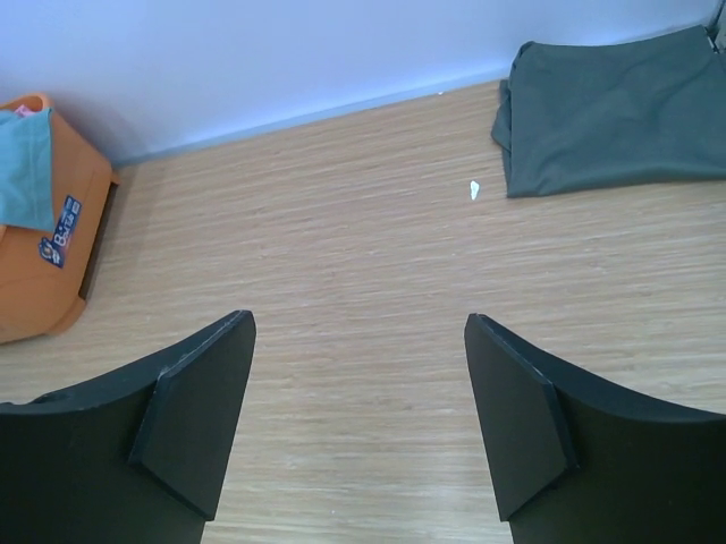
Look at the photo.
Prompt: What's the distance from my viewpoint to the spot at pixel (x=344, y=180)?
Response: 63 centimeters

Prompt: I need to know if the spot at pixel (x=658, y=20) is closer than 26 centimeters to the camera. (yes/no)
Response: No

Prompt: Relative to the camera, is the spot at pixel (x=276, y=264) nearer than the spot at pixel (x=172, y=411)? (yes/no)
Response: No

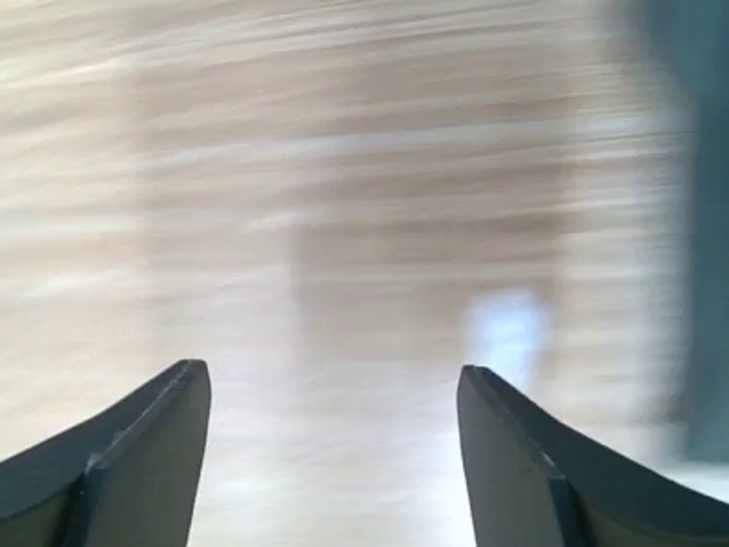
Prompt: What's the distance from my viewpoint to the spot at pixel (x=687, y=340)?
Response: 17 centimeters

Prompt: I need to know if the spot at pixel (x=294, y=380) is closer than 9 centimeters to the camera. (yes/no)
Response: No

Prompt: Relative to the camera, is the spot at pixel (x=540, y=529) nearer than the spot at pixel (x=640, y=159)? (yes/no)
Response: Yes

